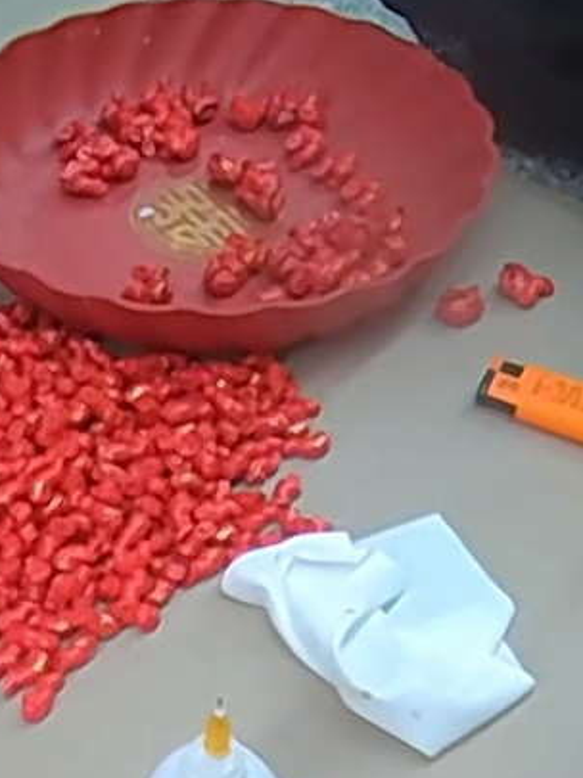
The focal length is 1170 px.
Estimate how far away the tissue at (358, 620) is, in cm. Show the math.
Endpoints: (298, 535), (496, 715)
True span ≈ 8.9 cm
Span in pixels = √((496 - 298)² + (715 - 535)²) = 268 px
Distance = focal length × true span / span in pixels = 1170 × 8.9 / 268 = 38.9 cm
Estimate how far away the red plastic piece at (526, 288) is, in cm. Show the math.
Endpoints: (500, 269), (553, 295)
True span ≈ 2.5 cm
Span in pixels = √((553 - 500)² + (295 - 269)²) = 59 px
Distance = focal length × true span / span in pixels = 1170 × 2.5 / 59 = 49.6 cm
